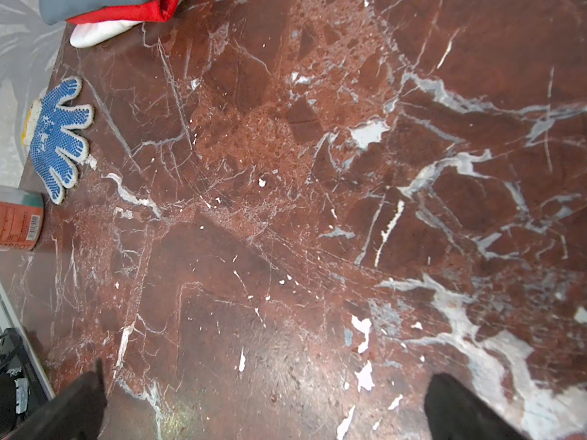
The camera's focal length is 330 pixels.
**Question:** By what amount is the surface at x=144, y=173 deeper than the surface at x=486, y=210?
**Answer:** 147mm

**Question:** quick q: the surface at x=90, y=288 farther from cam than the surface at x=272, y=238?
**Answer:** yes

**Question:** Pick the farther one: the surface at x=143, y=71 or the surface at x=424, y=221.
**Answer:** the surface at x=143, y=71

